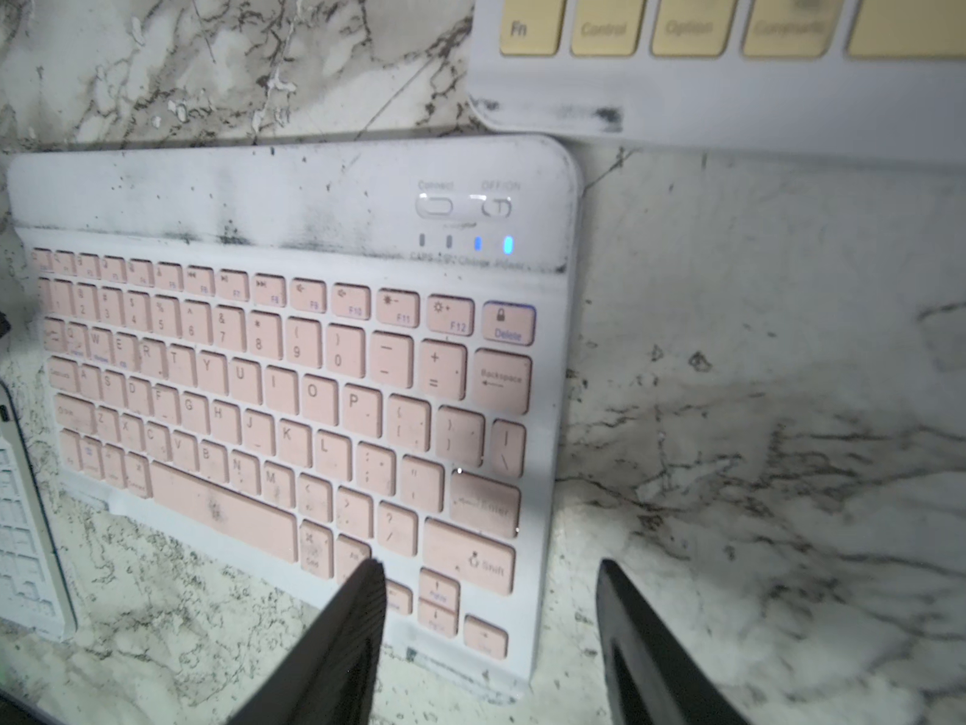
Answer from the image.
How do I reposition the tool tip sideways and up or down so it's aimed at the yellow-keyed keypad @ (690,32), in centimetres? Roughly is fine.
Right: 4cm / up: 11cm.
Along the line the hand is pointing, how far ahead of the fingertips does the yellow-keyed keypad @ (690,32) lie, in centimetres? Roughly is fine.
4cm.
